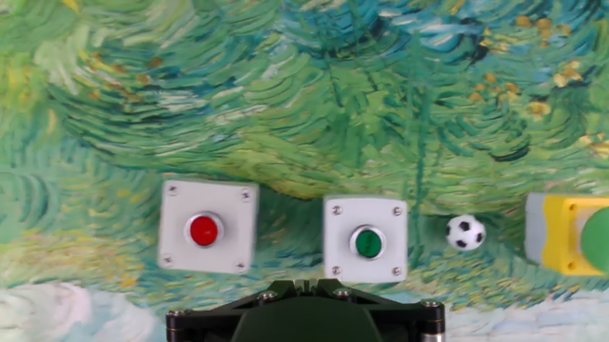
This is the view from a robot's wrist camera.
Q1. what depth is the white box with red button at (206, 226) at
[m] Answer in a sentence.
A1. The white box with red button at (206, 226) sits about 0.339 metres away.

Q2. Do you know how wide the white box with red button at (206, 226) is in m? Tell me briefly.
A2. Best guess: 0.076 metres.

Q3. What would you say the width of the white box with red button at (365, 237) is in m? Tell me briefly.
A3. Something like 0.069 metres.

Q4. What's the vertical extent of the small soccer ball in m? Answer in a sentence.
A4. Its top is 0.032 metres up.

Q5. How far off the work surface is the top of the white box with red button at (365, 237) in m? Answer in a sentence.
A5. It reaches 0.077 metres.

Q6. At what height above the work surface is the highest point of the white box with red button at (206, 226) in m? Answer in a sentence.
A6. Its top is 0.087 metres up.

